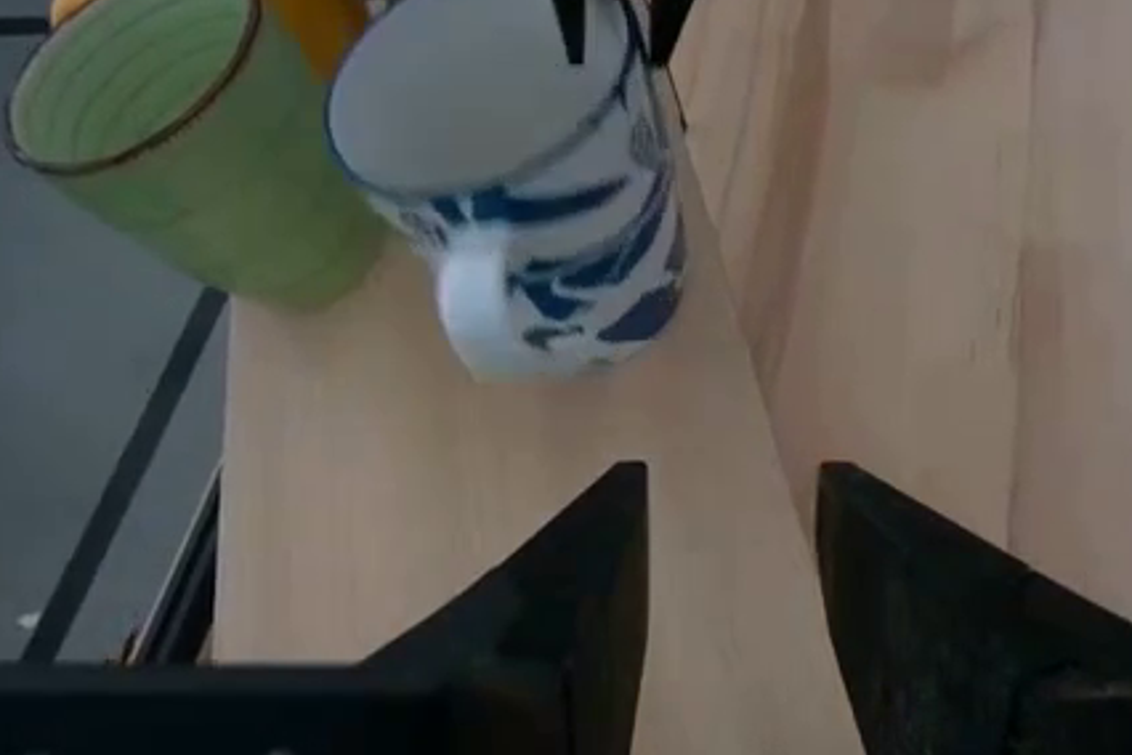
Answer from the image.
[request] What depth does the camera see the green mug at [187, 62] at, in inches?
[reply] 11.6 in
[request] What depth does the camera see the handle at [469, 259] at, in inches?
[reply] 8.2 in
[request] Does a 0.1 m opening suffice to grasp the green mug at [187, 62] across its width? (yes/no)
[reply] Yes
